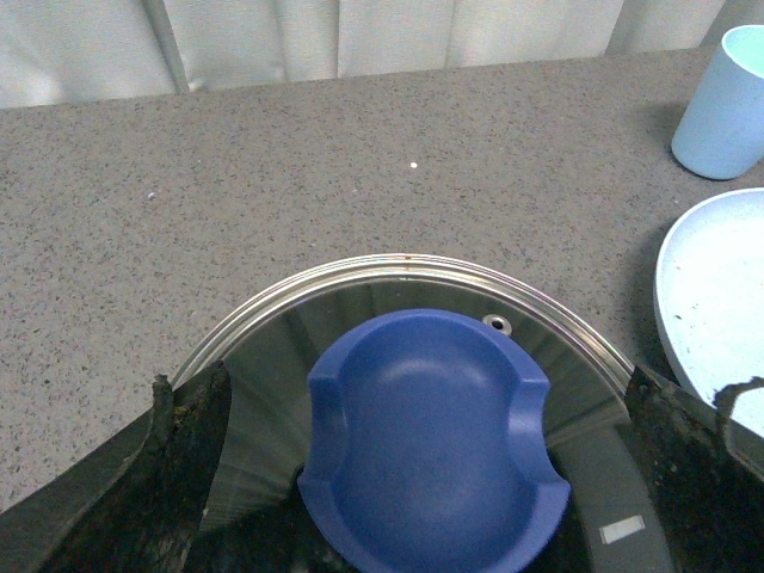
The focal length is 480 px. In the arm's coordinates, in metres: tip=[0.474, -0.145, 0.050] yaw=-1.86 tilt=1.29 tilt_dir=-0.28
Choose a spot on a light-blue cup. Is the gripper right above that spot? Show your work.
Light-blue cup: at (718, 142)
Spot straight below the gripper: (425, 403)
Error right in the image: about 0.225 m
Error up in the image: about 0.251 m
Image right, in the arm's axes = (cos(yaw), sin(yaw)) = (cos(-1.86), sin(-1.86)) = (-0.285, -0.958)
Image up, in the arm's axes = (-sin(yaw), cos(yaw)) = (0.958, -0.285)
Move = error right * image right + error up * image up = 0.225 * (-0.285, -0.958) + 0.251 * (0.958, -0.285) = (0.176, -0.287) m
Goal = tip + move = (0.474, -0.145) + (0.176, -0.287) = (0.650, -0.432) m
Distance to move = sqrt(0.176^2 + (-0.287)^2) = 0.337 m
Lined up (within 0.02 m)? 0.337 >= 0.02, so no
